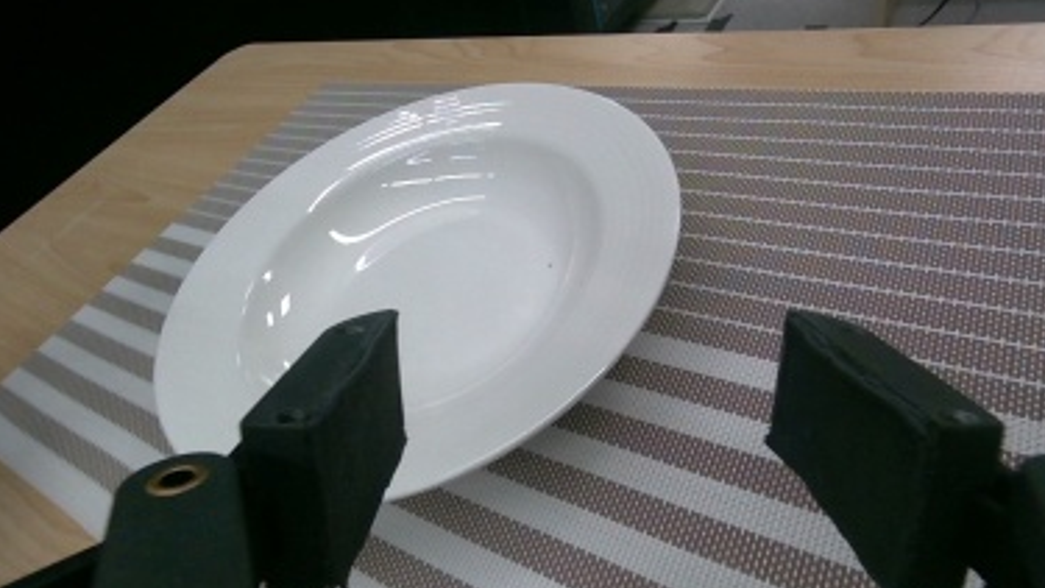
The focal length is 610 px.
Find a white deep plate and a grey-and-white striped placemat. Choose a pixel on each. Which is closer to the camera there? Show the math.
White deep plate: at (477, 215), depth ~ 27.2 cm
Grey-and-white striped placemat: at (920, 213), depth ~ 21.5 cm
Depths: 21.5 < 27.2
Closer: grey-and-white striped placemat
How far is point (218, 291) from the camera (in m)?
0.254
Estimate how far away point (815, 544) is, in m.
0.160
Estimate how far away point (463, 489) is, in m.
0.200
